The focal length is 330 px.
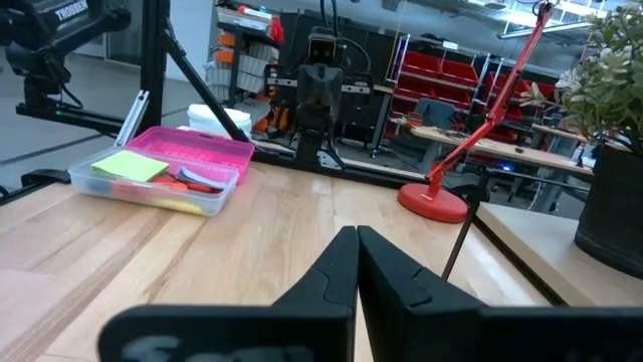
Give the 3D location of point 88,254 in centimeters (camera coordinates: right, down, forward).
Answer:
(-24.8, 7.6, 34.2)

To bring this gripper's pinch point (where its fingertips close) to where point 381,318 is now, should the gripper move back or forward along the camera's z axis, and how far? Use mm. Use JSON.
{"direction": "back", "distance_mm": 35}

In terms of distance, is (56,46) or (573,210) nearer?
(56,46)

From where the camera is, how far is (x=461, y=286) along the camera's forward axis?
44.1 cm

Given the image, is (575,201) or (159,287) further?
(575,201)

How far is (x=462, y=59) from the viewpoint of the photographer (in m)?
4.297

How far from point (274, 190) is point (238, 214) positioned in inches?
4.92

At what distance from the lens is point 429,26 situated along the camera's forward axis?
4.451m

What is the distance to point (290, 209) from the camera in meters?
0.550

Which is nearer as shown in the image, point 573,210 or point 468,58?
point 573,210

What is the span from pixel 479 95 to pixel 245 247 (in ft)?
15.280

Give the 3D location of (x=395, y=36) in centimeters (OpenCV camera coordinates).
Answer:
(93.7, -188.1, 415.5)

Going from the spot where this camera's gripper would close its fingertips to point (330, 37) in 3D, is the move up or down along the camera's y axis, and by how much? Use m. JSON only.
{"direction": "up", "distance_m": 0.259}

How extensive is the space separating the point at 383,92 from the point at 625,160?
4079mm

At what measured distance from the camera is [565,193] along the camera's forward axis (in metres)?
3.256

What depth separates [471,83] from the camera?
4258 millimetres

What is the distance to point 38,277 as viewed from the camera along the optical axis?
0.301 m

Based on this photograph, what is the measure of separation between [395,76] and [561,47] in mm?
2463

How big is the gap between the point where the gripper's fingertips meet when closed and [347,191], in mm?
584

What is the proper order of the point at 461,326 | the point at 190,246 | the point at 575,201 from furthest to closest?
the point at 575,201, the point at 190,246, the point at 461,326

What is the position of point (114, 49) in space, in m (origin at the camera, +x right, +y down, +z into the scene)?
(-2.924, -1.876, 4.522)

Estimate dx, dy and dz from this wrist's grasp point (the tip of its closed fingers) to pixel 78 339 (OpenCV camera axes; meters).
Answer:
(-0.201, 0.104, 0.143)

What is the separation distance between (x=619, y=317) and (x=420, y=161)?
3.408 metres

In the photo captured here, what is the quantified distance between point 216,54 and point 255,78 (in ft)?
1.114

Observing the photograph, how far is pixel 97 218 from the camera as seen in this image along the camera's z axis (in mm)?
407

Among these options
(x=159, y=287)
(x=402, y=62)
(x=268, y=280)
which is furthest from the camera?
(x=402, y=62)

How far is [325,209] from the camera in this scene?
0.580m
